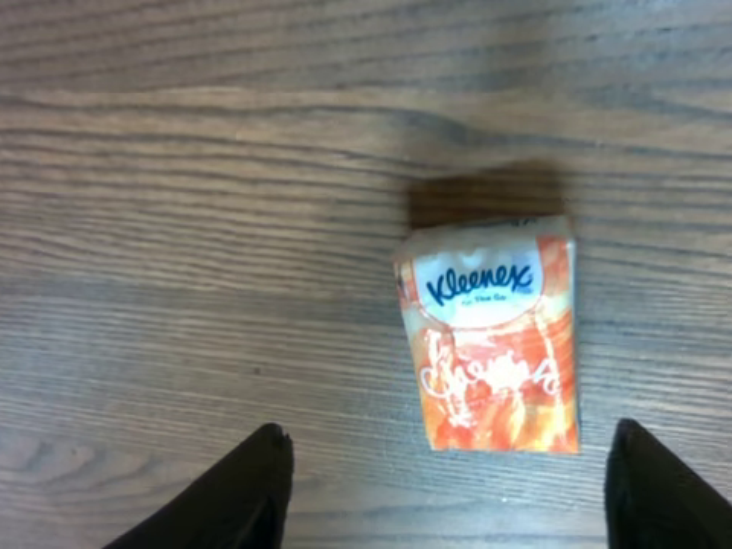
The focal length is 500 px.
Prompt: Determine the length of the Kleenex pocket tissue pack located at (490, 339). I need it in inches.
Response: I'd guess 2.8in.

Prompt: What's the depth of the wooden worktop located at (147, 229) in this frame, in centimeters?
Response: Estimated at 18.4cm.

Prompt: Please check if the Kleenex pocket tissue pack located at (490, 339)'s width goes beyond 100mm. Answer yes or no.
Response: no

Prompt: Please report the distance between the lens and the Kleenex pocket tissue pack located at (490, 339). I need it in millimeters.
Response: I'd say 144mm.

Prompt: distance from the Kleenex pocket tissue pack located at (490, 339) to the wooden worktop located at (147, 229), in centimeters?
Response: That's roughly 13.5cm.

